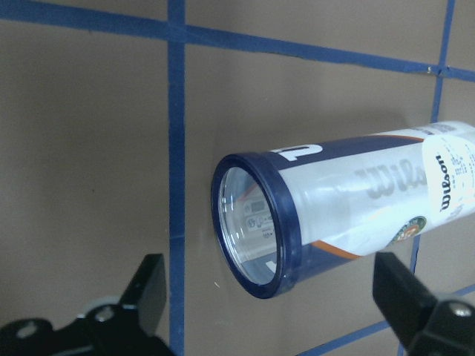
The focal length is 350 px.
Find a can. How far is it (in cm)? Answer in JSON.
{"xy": [300, 211], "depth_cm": 16.0}
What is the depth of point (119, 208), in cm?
19.3
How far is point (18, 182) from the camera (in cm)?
16.8
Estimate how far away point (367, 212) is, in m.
0.18
